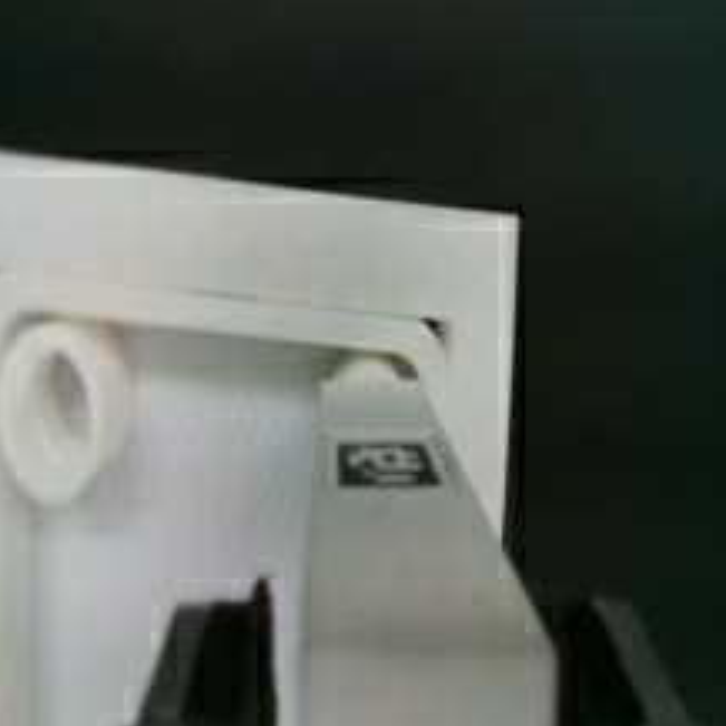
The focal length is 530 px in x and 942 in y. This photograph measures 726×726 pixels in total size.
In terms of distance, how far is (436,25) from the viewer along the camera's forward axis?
189mm

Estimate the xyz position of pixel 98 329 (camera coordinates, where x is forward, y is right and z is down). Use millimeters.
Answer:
(172, -85, -6)

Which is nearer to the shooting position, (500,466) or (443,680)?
(443,680)

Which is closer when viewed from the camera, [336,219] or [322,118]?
[336,219]

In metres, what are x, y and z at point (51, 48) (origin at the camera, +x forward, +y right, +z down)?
(0.184, -0.107, -0.061)

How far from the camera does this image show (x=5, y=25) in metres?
0.183

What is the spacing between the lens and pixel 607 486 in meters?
0.206

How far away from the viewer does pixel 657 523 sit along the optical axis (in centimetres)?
20.8

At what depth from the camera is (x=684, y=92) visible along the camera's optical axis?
7.62 inches

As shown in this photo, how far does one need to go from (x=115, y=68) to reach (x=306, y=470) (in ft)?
0.342

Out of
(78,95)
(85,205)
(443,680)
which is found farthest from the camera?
(78,95)

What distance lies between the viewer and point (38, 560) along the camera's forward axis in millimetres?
199

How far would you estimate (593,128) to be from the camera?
0.194 metres

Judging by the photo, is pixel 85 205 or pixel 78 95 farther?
pixel 78 95

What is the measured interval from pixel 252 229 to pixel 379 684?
0.116 m

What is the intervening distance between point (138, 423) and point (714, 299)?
0.218 metres

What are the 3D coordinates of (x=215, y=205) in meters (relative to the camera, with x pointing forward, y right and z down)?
(0.164, -0.046, -0.027)

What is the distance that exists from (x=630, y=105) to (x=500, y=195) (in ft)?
0.168

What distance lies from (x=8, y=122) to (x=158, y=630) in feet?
0.379

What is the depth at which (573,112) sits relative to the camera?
19.3 centimetres

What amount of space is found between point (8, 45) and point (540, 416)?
0.673 ft

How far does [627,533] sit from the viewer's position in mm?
208

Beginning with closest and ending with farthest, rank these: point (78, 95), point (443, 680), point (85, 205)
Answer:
point (443, 680) < point (85, 205) < point (78, 95)
